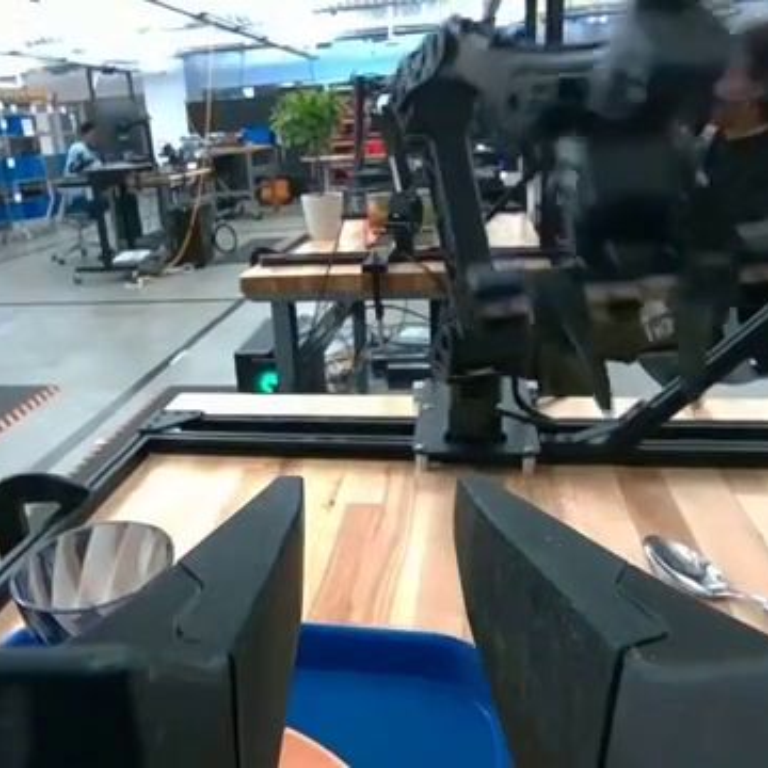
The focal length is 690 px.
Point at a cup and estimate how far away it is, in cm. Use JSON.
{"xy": [86, 572], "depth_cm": 41.8}
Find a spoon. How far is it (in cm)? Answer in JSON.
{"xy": [683, 566], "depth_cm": 51.9}
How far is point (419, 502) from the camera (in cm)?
65.9
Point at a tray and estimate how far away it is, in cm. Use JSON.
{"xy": [393, 705], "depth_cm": 43.5}
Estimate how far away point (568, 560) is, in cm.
7.6
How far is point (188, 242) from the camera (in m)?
5.565
